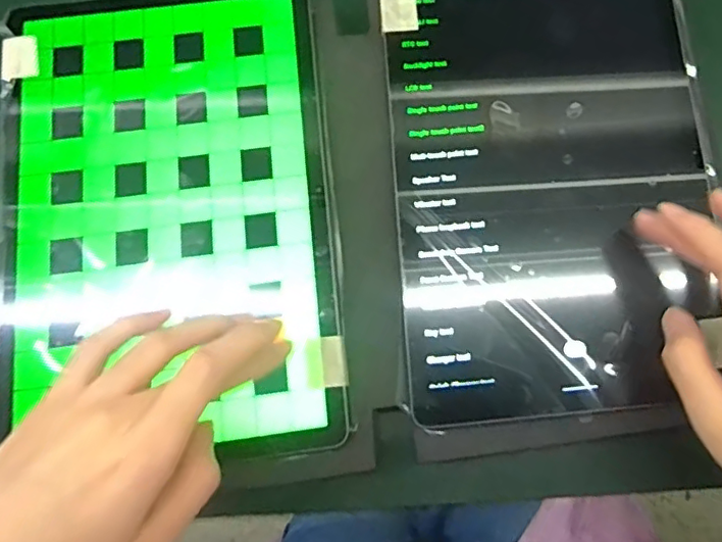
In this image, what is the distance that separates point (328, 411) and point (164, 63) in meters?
0.207

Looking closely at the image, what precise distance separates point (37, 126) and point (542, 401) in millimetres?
299

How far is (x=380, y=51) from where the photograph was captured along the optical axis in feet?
1.083

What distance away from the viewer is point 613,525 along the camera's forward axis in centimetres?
45.1

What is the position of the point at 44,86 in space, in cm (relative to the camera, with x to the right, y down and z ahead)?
(-16.7, -10.1, 34.9)

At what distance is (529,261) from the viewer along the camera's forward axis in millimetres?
299

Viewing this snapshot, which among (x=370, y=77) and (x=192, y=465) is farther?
(x=370, y=77)

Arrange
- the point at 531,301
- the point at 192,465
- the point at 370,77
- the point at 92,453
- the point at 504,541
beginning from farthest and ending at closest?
the point at 504,541 → the point at 370,77 → the point at 531,301 → the point at 192,465 → the point at 92,453

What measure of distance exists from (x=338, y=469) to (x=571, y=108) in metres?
0.222

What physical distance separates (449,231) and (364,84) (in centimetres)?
9.6

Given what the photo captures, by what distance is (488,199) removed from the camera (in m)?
0.307

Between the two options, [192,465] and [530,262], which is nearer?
[192,465]

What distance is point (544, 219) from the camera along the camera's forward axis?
30.0cm

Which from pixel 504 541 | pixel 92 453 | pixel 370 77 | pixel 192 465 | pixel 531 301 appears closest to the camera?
pixel 92 453

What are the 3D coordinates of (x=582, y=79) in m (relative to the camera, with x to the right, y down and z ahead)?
(0.122, -0.105, 0.306)

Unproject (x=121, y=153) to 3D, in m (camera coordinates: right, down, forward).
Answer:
(-0.123, -0.063, 0.337)

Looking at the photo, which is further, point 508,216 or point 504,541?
point 504,541

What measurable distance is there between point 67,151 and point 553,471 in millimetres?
305

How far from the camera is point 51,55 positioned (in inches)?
13.80

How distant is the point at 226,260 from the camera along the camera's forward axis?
321 millimetres

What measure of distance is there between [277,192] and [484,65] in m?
0.131

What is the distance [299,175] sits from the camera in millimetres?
323

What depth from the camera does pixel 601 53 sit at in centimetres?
30.8
